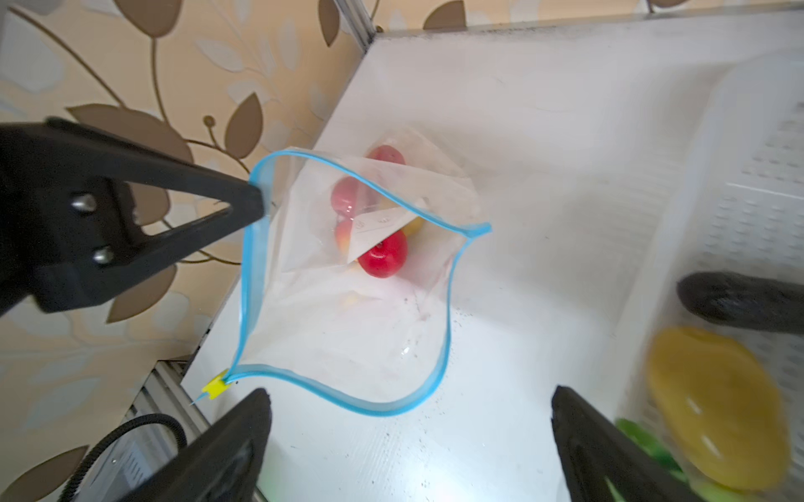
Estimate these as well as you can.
if the hand moves 30 cm straight ahead, does it still fall short of the white basket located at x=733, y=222
=> no
How far is the dark eggplant from the end effector fingertips (cm)?
=> around 26.5 cm
Does the white basket lie left or right of the jaws?
=> right
How far ahead of the fingertips, along the approach axis, is the red apple located at x=383, y=258 (cm)?
=> around 22.8 cm
Lateral offset, tool tip to the red apple located at x=383, y=258 (cm)?
=> left: 3.0 cm
